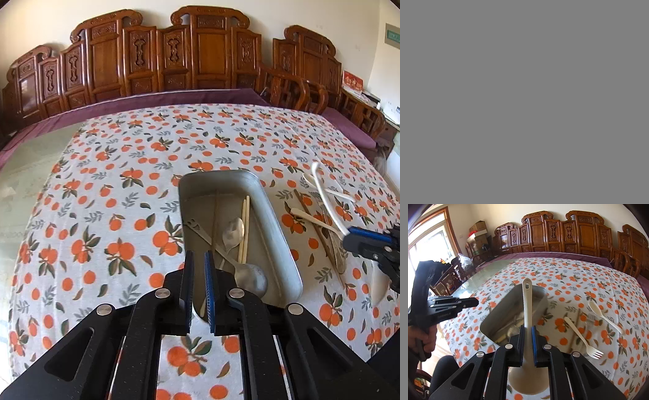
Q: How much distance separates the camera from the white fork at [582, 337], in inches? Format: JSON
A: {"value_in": 7.6}
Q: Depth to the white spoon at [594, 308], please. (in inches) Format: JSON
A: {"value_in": 9.0}
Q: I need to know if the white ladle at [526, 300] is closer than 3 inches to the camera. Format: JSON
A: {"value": false}
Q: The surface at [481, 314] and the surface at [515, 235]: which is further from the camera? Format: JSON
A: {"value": "surface at [515, 235]"}
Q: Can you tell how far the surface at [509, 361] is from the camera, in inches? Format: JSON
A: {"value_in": 2.5}
